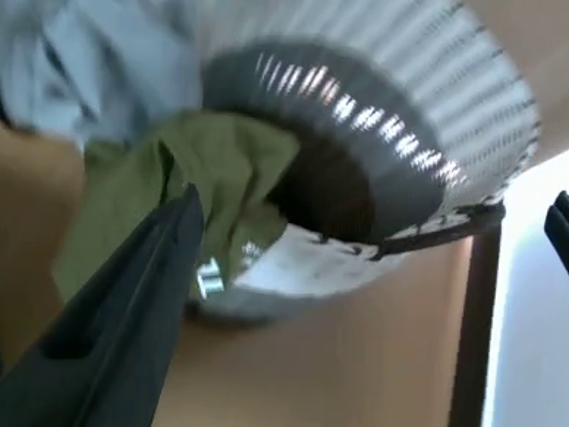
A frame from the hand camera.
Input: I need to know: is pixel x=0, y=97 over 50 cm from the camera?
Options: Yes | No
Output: No
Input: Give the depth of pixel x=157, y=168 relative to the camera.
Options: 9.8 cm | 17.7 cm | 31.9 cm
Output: 31.9 cm
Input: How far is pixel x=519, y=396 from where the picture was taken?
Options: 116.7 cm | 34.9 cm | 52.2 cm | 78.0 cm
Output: 78.0 cm
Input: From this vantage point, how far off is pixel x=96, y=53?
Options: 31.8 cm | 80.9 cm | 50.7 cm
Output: 31.8 cm
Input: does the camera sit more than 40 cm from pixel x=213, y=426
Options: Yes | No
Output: Yes
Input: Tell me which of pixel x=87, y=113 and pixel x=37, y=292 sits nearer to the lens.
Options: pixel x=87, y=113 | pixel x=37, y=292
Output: pixel x=87, y=113
